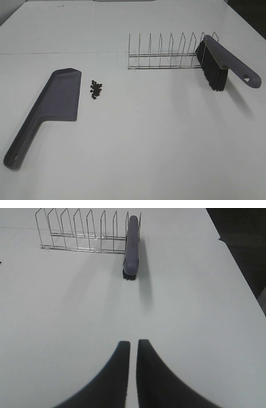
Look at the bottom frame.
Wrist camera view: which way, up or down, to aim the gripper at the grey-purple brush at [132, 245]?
up
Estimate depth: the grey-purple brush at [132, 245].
465 mm
